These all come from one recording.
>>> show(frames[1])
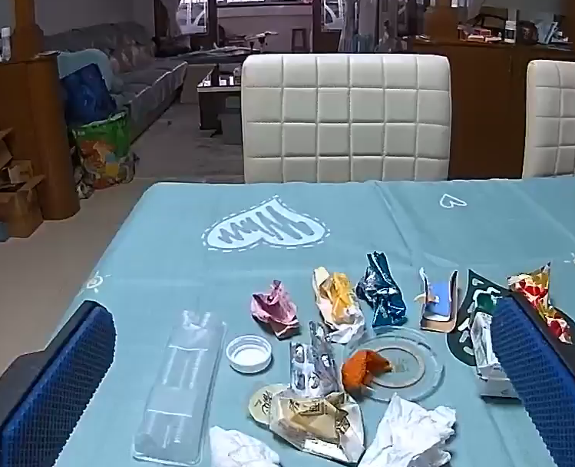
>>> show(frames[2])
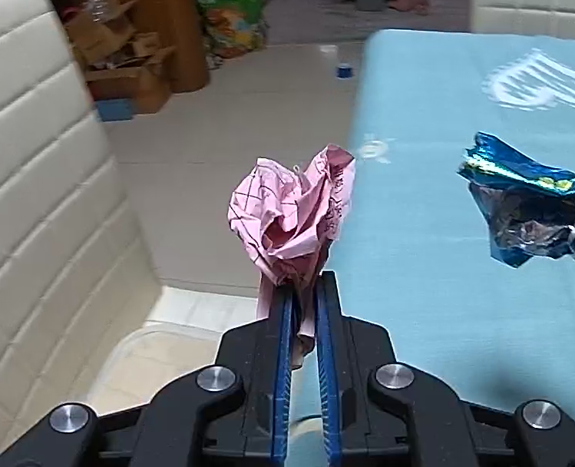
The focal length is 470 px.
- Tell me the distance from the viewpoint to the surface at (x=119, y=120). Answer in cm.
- approx. 212.8 centimeters
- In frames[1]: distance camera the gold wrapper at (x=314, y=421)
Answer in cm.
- approx. 32.6 centimeters
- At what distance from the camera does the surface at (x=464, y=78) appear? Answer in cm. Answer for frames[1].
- approx. 195.6 centimeters
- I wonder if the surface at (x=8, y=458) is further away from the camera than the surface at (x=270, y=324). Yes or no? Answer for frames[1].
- no
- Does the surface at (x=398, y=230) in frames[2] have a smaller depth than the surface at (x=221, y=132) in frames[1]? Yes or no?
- yes
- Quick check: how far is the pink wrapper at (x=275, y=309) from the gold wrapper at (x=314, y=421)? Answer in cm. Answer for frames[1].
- approx. 15.1 centimeters
